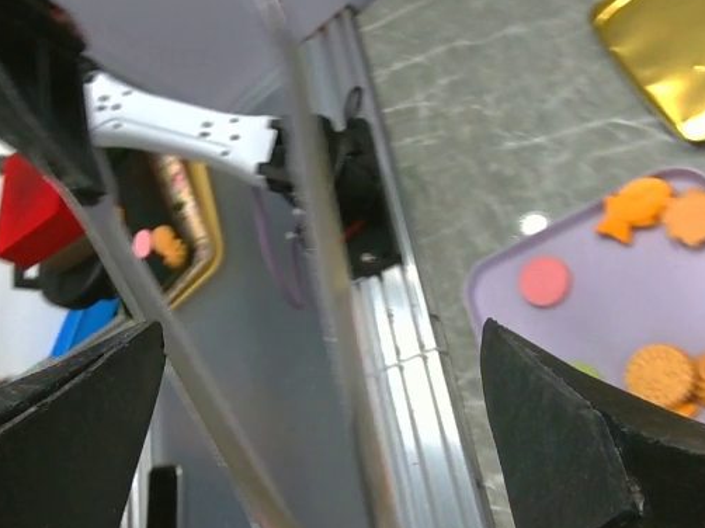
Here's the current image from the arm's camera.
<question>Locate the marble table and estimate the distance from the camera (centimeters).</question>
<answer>(483, 111), 58 centimetres</answer>
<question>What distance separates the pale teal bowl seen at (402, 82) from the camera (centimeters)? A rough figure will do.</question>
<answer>This image doesn't seem to have a pale teal bowl in it.</answer>
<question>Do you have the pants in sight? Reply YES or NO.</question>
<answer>NO</answer>
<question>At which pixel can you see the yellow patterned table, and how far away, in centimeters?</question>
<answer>No yellow patterned table in view, so I can't say.</answer>
